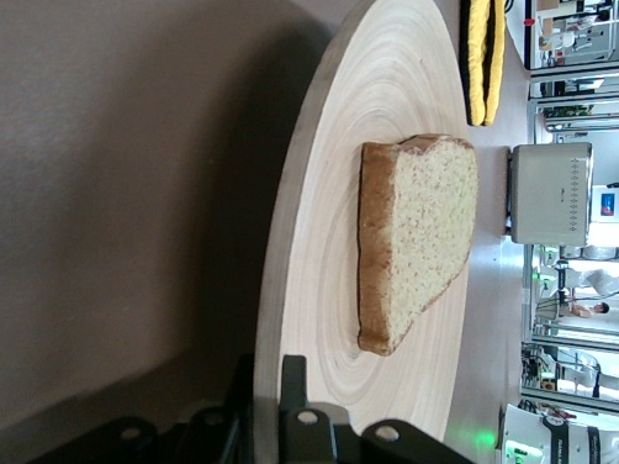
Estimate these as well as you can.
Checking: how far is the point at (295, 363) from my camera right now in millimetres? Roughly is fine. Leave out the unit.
151
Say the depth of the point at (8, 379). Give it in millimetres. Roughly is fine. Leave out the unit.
116
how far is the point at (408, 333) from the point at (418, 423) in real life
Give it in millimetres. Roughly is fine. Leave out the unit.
65
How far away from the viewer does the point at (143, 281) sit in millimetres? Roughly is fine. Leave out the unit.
154
